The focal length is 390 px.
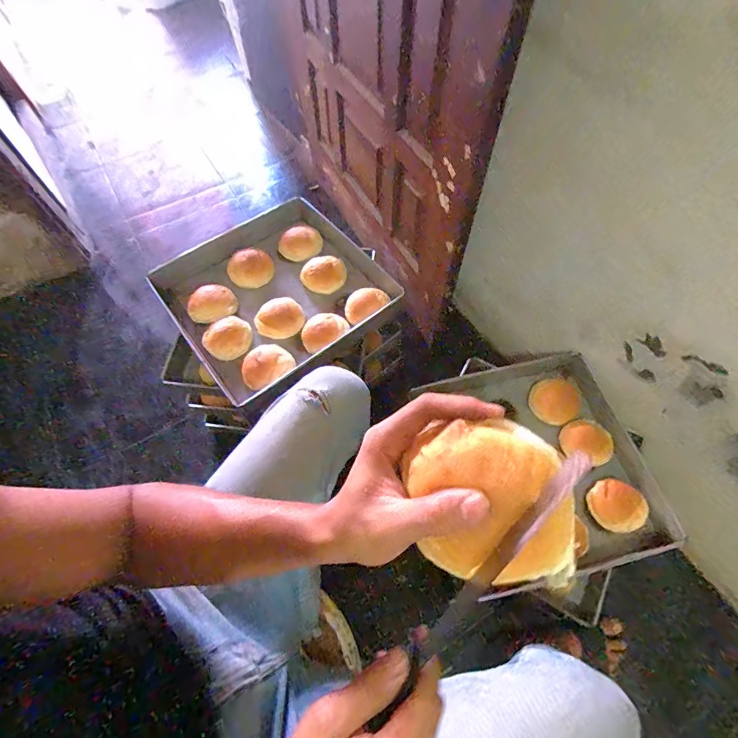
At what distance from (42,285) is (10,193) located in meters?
0.281

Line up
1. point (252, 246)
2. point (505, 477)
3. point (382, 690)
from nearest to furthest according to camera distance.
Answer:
point (505, 477)
point (382, 690)
point (252, 246)

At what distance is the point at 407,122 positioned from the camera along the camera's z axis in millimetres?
861

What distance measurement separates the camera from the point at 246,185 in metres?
1.618

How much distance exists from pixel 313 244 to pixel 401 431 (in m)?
0.790

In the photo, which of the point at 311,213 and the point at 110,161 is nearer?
the point at 311,213

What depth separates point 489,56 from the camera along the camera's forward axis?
0.601 metres

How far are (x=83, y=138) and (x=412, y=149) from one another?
1799mm

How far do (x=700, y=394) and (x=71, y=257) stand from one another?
6.418 ft

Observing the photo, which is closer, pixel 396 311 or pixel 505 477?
pixel 505 477

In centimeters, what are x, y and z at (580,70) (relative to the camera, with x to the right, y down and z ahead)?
(37.2, -52.4, 69.1)

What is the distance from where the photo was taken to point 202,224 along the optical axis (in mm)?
1526

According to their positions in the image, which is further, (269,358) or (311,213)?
(311,213)

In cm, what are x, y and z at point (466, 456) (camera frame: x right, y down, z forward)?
(5.8, 5.2, 23.5)

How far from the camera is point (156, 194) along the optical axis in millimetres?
1621

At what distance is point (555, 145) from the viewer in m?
0.790

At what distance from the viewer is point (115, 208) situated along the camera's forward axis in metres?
1.630

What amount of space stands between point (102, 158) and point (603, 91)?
185.1 centimetres

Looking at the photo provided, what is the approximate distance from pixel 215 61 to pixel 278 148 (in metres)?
1.093

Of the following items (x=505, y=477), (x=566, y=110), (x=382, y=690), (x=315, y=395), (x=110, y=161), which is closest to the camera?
(x=505, y=477)

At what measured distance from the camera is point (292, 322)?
2.750 ft

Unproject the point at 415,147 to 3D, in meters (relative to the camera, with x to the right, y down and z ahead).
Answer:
(0.106, -0.510, 0.908)

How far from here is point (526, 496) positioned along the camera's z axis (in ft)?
0.723
